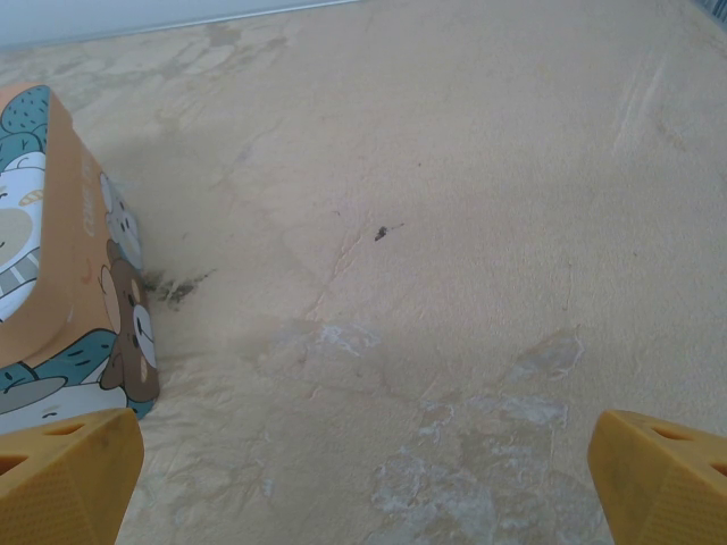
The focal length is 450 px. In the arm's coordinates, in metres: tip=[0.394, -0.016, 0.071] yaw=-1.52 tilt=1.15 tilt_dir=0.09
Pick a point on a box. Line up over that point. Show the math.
Box: at (76, 337)
Spot straight below the gripper: (382, 496)
Offset right in the image: about -0.084 m
Offset up in the image: about 0.032 m
Image right, in the arm's axes = (cos(yaw), sin(yaw)) = (cos(-1.52), sin(-1.52)) = (0.051, -0.999)
Image up, in the arm's axes = (-sin(yaw), cos(yaw)) = (0.999, 0.051)
Move = offset right * image right + offset up * image up = -0.084 * (0.051, -0.999) + 0.032 * (0.999, 0.051) = (0.028, 0.086) m
Goal = tip + move = (0.394, -0.016) + (0.028, 0.086) = (0.422, 0.070) m
Distance to move = sqrt(0.028^2 + 0.086^2) = 0.090 m
Lined up already (within 0.02 m)? 0.090 >= 0.02, so no
